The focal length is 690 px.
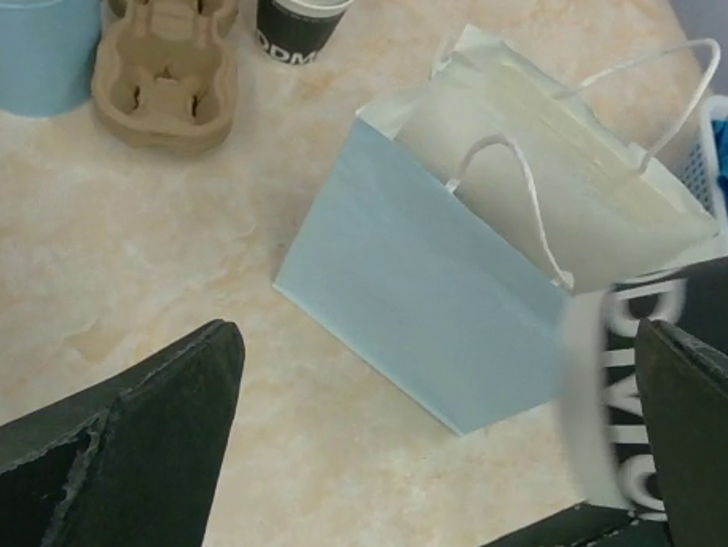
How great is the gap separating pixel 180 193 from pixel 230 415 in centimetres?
48.4

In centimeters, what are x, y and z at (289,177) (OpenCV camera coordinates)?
(-6.7, -8.8, 63.9)

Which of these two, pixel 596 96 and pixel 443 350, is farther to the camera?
pixel 596 96

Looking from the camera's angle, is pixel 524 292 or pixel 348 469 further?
pixel 348 469

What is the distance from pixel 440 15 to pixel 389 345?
0.412 meters

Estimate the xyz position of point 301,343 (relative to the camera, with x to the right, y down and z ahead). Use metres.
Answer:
(-0.051, 0.058, 0.591)

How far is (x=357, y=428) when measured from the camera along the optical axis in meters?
0.581

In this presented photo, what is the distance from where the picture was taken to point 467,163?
501 mm

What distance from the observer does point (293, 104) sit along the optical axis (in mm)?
667

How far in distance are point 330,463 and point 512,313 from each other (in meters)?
0.235

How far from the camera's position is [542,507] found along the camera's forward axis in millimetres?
602

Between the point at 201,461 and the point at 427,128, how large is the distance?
0.402 meters

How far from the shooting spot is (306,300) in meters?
0.588

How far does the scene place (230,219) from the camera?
0.610 metres

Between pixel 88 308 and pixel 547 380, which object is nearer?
pixel 547 380

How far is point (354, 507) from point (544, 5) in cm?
62.3

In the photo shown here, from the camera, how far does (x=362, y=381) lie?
23.44 inches

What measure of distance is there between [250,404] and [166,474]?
1.502 ft

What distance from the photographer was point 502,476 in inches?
23.70

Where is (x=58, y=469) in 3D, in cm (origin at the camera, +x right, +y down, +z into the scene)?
(-3.5, 2.2, 8.3)

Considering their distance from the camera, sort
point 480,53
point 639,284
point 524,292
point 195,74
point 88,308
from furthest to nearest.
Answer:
point 195,74 > point 88,308 > point 480,53 > point 524,292 > point 639,284

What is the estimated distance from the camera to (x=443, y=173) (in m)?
0.527

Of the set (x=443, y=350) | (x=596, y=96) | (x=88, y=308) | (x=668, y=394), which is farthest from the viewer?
(x=596, y=96)
